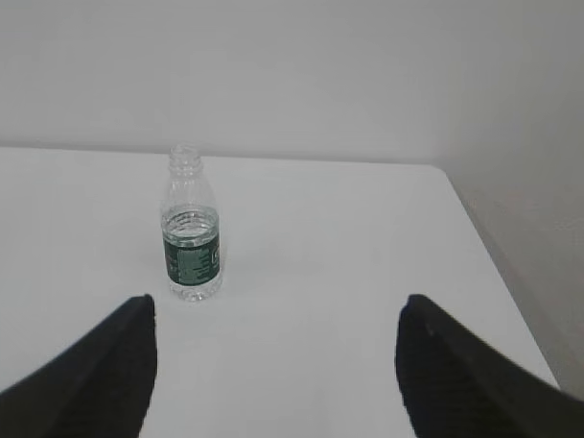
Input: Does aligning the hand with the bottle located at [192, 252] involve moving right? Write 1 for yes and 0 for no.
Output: 0
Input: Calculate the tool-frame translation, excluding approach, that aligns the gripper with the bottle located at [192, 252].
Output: left: 7.8 cm, down: 15.9 cm
